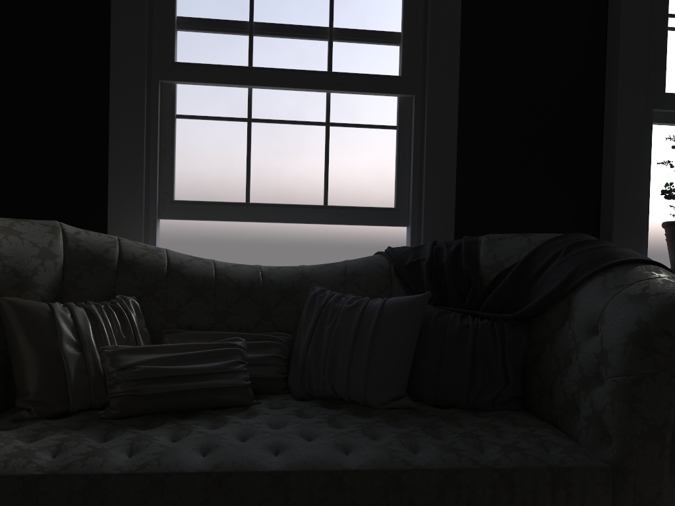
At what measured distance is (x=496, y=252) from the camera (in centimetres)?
252

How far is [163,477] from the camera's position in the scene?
5.24 ft

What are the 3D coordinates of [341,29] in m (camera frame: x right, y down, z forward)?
(0.02, -1.28, 3.17)

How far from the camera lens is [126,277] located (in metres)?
2.47

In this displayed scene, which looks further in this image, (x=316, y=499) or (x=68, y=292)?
(x=68, y=292)

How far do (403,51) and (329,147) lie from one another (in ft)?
2.16

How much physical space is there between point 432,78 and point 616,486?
7.32 feet

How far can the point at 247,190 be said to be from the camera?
125 inches

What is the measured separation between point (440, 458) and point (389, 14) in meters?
2.45

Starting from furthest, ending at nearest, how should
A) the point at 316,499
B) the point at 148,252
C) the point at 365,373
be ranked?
the point at 148,252 > the point at 365,373 > the point at 316,499

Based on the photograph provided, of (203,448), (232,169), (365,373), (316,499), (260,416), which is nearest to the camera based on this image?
(316,499)

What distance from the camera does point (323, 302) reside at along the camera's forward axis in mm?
2408

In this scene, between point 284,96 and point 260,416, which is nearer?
point 260,416

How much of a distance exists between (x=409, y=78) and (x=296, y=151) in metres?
0.74

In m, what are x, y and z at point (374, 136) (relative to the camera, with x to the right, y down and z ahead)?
(0.21, -0.72, 3.27)

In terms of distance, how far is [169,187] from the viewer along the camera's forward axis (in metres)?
3.12

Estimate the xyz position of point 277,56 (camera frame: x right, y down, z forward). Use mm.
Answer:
(-320, -1119, 3137)

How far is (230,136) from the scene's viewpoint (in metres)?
3.17

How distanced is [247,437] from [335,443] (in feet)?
0.95

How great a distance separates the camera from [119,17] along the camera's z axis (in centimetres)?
298

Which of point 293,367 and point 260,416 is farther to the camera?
point 293,367

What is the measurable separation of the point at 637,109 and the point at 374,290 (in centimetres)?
198

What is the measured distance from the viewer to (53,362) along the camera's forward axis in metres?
2.01
